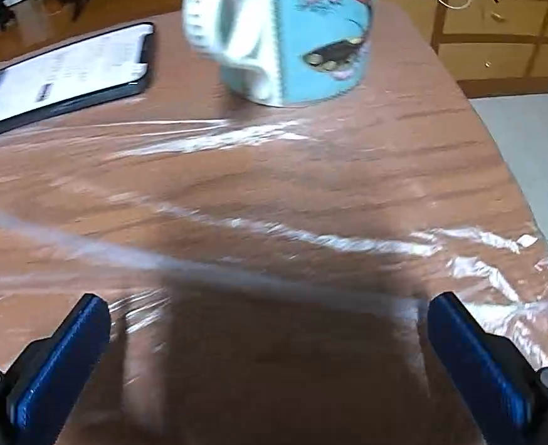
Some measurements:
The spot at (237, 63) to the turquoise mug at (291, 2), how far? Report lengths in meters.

About 0.031 m, straight-line.

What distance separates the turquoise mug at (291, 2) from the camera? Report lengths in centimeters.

Its depth is about 12.6 cm.

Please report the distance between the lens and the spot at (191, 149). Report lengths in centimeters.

Somewhere near 16.5 cm.

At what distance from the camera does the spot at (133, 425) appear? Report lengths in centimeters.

Approximately 10.8 cm.

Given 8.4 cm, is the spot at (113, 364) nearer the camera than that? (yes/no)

no

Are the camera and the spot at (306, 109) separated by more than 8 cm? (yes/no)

yes

